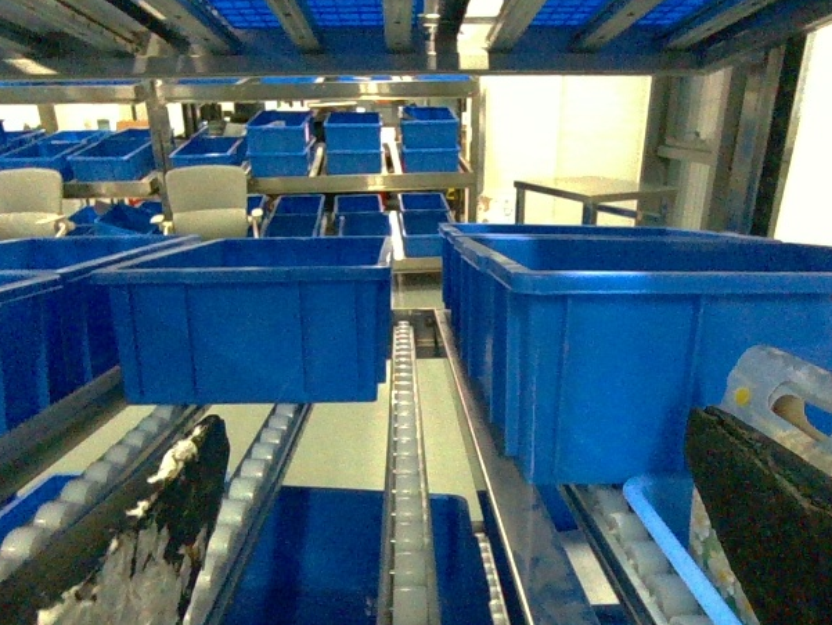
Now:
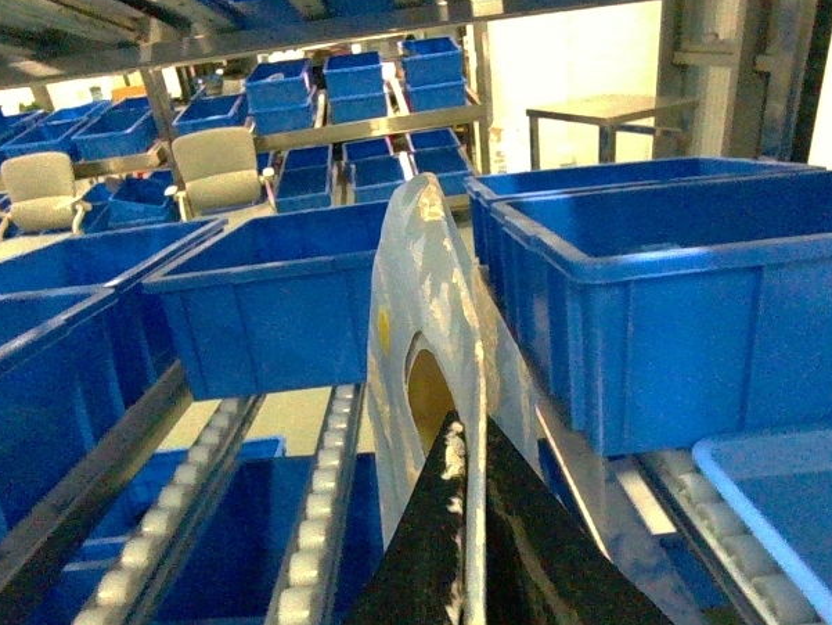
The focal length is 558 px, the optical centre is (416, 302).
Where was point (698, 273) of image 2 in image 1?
[636, 295]
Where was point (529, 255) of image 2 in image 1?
[481, 280]
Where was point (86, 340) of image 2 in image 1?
[19, 319]
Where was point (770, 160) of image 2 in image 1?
[731, 233]
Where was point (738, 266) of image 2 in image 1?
[676, 292]
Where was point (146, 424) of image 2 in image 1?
[71, 418]
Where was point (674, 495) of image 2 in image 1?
[604, 534]
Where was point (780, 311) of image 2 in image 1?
[717, 345]
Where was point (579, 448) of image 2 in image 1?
[510, 475]
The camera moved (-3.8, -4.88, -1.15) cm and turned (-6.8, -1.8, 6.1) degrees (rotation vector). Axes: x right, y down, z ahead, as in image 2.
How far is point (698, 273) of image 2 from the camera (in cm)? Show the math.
Same point in image 1: (636, 295)
Lens distortion: small
With the camera's turn undone = (636, 295) rotated by (6.8, 1.8, -6.1) degrees = (653, 203)
Parallax in y = 203 - 273 = -70 px
Pixels from centre = 203 - 302 = -99 px
Depth = (focal length * move down - pixels from centre * move ahead) / parallax = (558 * (-4.88) - (-99) * (-1.15)) / (-70) = (-2723.04 - 113.85) / (-70) = -2836.89 / (-70) = 40.5 cm
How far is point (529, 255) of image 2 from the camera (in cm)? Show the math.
Same point in image 1: (481, 280)
Lens distortion: small
With the camera's turn undone = (481, 280) rotated by (6.8, 1.8, -6.1) degrees = (493, 205)
Parallax in y = 205 - 255 = -50 px
Pixels from centre = 205 - 302 = -97 px
Depth = (focal length * move down - pixels from centre * move ahead) / parallax = (558 * (-4.88) - (-97) * (-1.15)) / (-50) = (-2723.04 - 111.55) / (-50) = -2834.59 / (-50) = 56.7 cm
